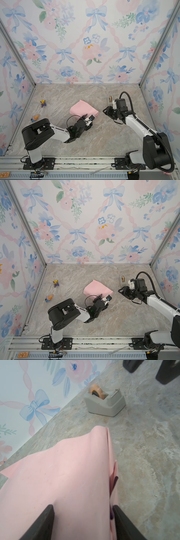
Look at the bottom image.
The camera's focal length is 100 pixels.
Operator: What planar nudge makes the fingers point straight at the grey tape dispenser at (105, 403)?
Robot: The horizontal and vertical correction to target the grey tape dispenser at (105, 403) is 5.3 cm right and 7.3 cm up.
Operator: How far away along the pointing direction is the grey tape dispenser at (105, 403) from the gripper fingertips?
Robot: Ignoring sideways offset, the grey tape dispenser at (105, 403) is ahead of the fingertips along the gripper's pointing direction by 21.7 cm.
